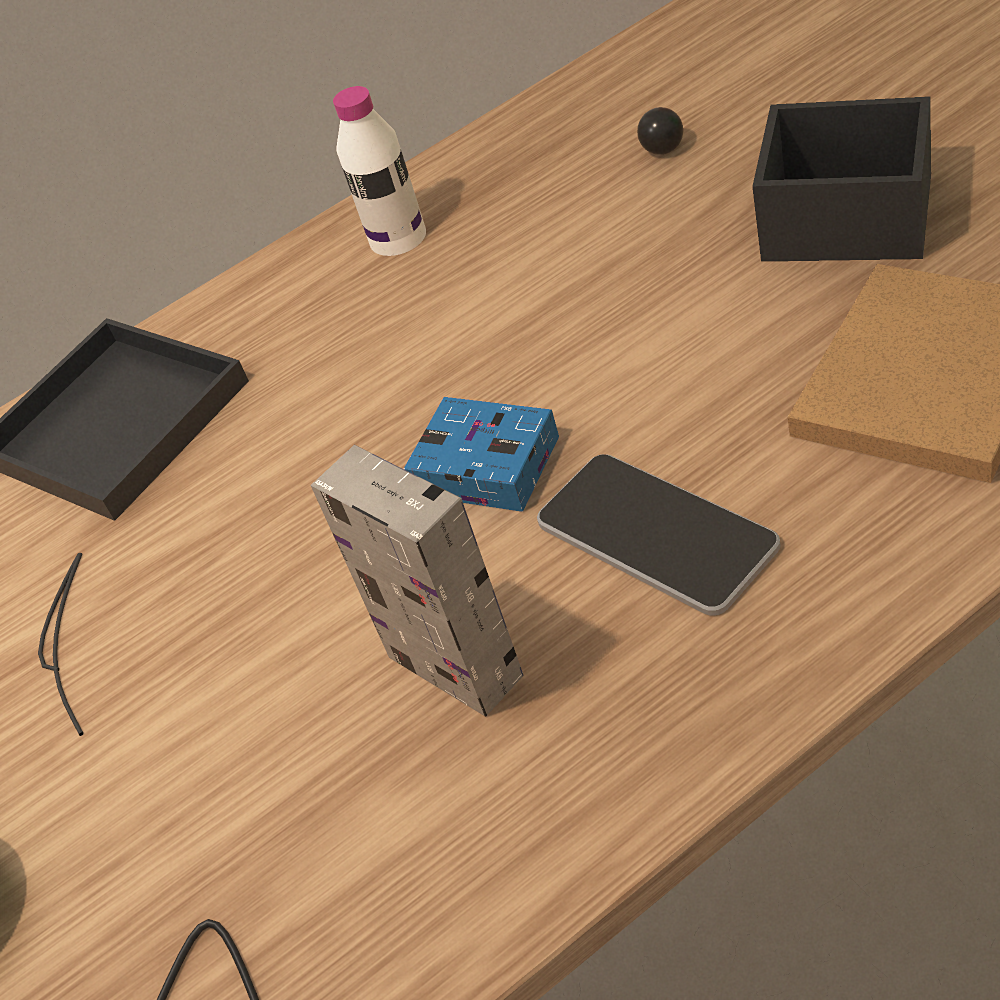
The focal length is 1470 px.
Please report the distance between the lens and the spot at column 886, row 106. 1.1m
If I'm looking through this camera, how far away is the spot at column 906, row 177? 1.1m
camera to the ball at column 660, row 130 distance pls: 1.3m
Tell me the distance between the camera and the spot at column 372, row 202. 1.2m
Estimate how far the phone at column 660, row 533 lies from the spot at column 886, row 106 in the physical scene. 0.4m
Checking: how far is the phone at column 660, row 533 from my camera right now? 1.0m
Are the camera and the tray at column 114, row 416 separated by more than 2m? no
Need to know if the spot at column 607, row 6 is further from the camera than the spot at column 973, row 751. yes
